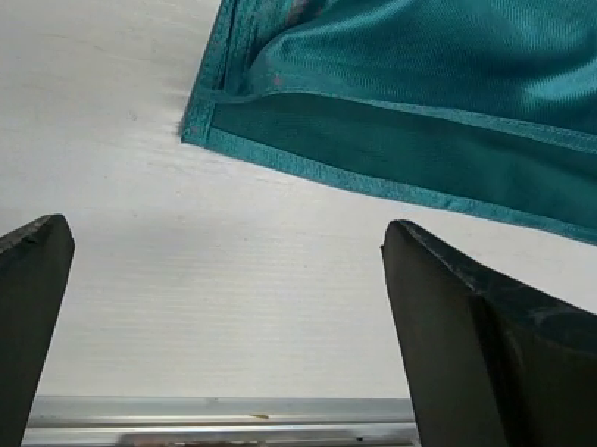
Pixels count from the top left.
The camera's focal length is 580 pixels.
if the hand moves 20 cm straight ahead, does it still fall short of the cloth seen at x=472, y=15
no
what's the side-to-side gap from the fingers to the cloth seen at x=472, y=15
right 9.2 cm
